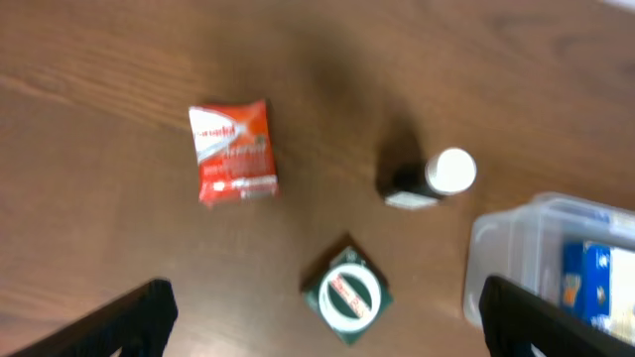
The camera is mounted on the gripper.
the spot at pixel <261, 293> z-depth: 31 centimeters
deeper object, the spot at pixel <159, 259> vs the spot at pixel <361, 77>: the spot at pixel <361, 77>
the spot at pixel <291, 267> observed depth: 31 centimeters
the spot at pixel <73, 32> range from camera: 33 centimeters
